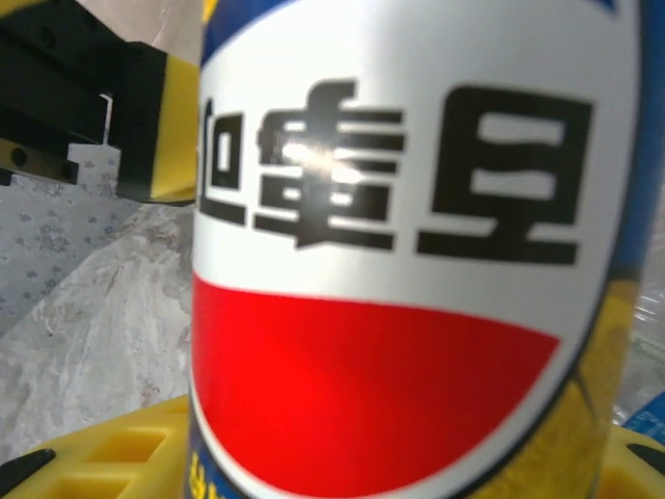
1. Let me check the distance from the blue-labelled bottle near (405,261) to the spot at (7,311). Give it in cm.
74.3 centimetres.
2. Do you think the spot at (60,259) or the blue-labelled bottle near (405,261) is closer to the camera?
The blue-labelled bottle near (405,261).
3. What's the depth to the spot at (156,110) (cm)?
15.8 centimetres.
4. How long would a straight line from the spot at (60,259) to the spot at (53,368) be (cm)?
24.5 centimetres.
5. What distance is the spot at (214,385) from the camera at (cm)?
5.9 centimetres.
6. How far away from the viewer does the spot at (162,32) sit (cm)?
32.4 centimetres.
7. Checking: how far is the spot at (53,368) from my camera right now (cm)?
44.4 centimetres.
